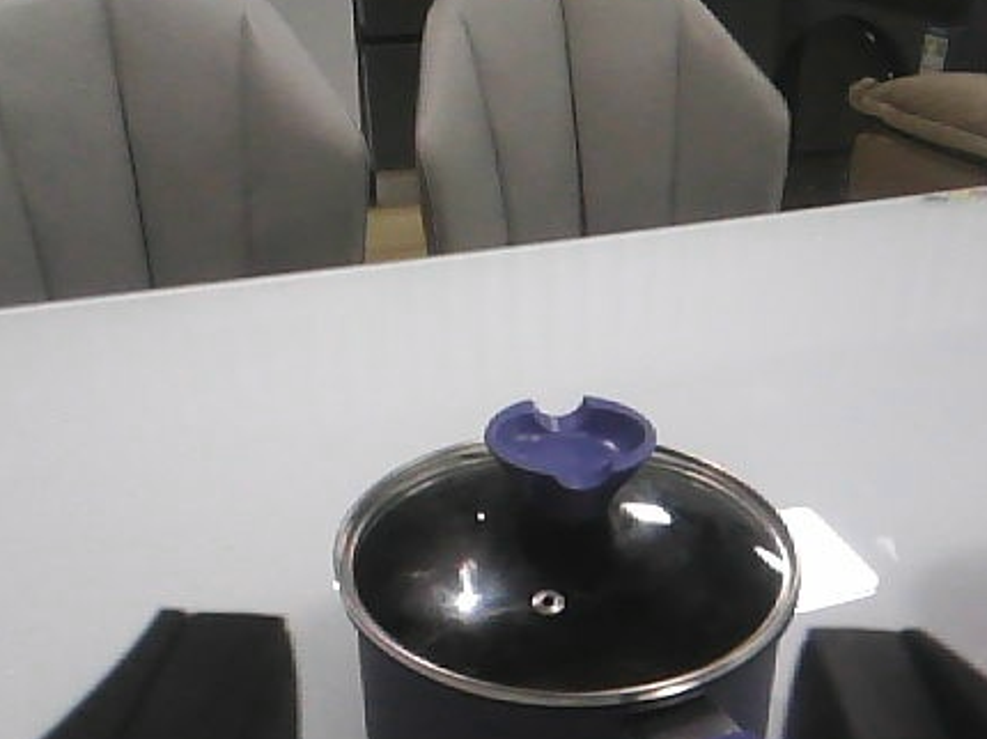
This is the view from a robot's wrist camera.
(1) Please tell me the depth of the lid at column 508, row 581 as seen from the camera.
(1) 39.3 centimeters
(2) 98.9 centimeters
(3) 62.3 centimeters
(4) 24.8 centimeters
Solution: (1) 39.3 centimeters
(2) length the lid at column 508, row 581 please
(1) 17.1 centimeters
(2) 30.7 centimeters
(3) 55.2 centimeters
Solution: (1) 17.1 centimeters
